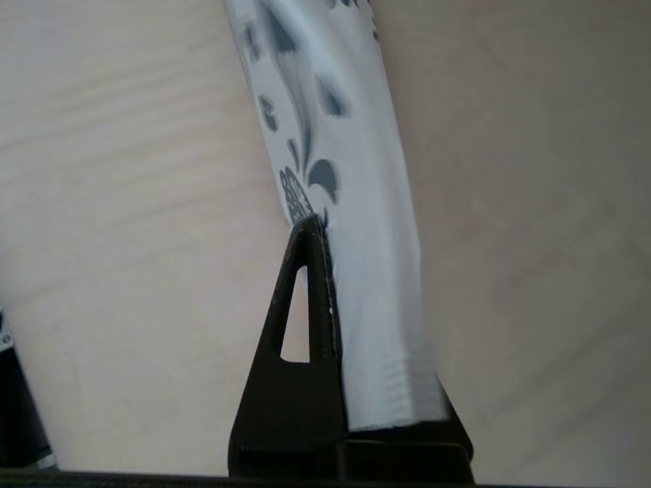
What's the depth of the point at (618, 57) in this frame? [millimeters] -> It's roughly 210 millimeters from the lens.
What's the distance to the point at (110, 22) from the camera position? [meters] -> Estimated at 0.210 meters.
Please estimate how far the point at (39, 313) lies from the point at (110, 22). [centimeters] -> Approximately 14.6 centimeters.
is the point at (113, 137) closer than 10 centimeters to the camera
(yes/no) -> No
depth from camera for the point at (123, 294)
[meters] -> About 0.170 meters from the camera.
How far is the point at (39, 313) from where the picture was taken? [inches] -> Estimated at 6.6 inches.
